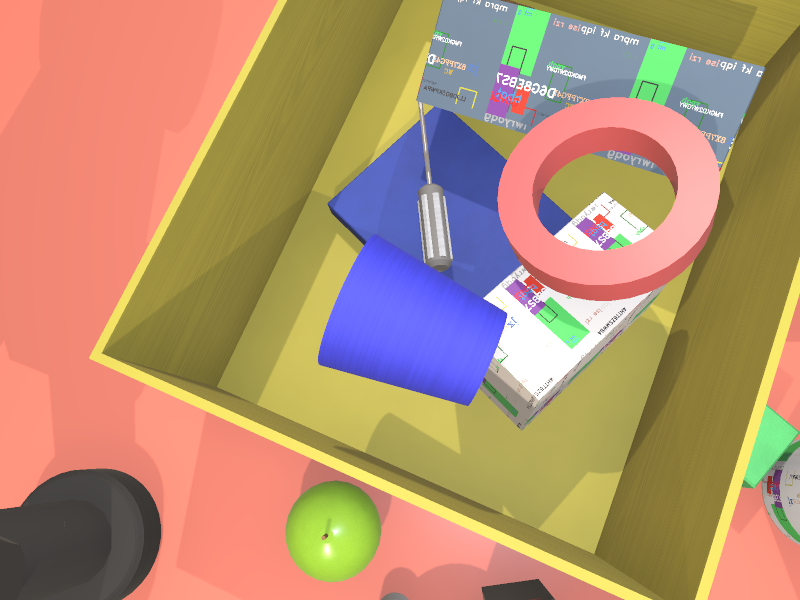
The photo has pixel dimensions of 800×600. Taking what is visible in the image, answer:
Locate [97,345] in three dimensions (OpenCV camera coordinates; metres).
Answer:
(-0.147, 0.022, 0.309)

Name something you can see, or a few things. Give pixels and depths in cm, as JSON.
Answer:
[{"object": "screwdriver", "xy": [433, 215], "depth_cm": 44.7}]

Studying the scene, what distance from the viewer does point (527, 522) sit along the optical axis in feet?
1.433

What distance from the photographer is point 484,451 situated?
44.9 centimetres

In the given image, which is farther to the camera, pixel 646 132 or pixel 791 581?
pixel 791 581

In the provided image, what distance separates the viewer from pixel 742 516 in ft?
1.421

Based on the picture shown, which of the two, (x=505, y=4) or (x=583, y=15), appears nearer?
(x=505, y=4)

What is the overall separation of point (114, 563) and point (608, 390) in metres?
0.354

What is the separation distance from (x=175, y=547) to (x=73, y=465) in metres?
0.098

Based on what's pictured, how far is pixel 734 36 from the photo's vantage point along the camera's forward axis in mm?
480

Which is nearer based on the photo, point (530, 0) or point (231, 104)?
point (231, 104)

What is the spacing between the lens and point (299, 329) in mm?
477

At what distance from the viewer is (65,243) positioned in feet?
1.664

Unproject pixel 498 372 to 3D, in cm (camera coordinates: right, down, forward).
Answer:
(5.6, 4.1, 36.3)

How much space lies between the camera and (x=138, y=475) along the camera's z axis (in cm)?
46.2

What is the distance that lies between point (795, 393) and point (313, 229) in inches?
14.59

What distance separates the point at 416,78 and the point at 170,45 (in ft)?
0.704

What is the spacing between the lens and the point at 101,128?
1.737ft
